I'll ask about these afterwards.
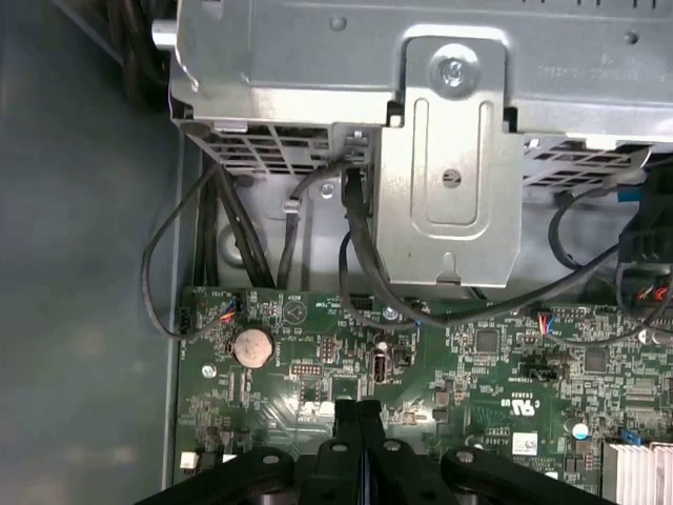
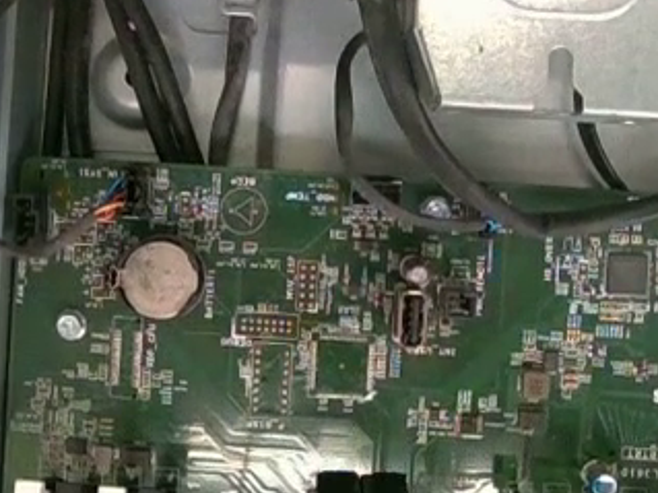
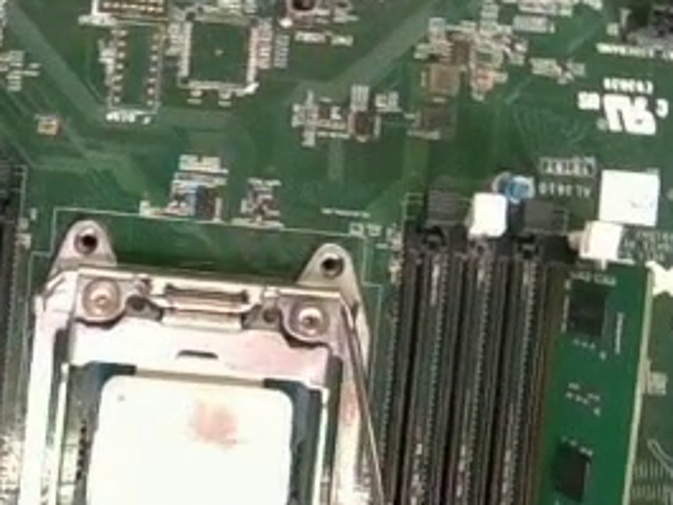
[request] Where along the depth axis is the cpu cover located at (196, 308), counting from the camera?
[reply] Looking through the camera, the cpu cover located at (196, 308) is about 22.3 centimeters away.
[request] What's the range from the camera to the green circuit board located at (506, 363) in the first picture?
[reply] The camera is separated from the green circuit board located at (506, 363) in the first picture by 21.9 centimeters.
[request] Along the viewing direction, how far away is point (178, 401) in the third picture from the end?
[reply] Looking through the camera, point (178, 401) in the third picture from the end is about 22.0 centimeters away.
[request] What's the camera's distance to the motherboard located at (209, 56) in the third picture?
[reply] The camera depth at the motherboard located at (209, 56) in the third picture is 22.6 centimeters.
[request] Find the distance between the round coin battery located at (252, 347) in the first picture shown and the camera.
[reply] Looking through the camera, the round coin battery located at (252, 347) in the first picture shown is about 21.4 centimeters away.
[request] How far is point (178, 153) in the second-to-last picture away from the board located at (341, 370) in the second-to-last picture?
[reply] A string stretched from point (178, 153) in the second-to-last picture to the board located at (341, 370) in the second-to-last picture would measure 7.4 centimeters.
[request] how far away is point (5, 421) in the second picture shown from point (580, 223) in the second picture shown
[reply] A straight line from point (580, 223) in the second picture shown to point (5, 421) in the second picture shown would be 15.9 centimeters long.
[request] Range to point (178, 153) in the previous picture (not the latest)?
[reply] Looking through the camera, point (178, 153) in the previous picture (not the latest) is about 22.6 centimeters away.
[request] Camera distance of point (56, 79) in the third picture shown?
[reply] The depth of point (56, 79) in the third picture shown is 22.0 centimeters.
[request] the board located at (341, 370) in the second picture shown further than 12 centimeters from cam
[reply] yes
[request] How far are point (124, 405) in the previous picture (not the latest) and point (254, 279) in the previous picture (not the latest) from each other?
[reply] Measured in 3D, the distance from point (124, 405) in the previous picture (not the latest) to point (254, 279) in the previous picture (not the latest) is 4.8 centimeters.
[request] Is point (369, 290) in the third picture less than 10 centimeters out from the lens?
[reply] no
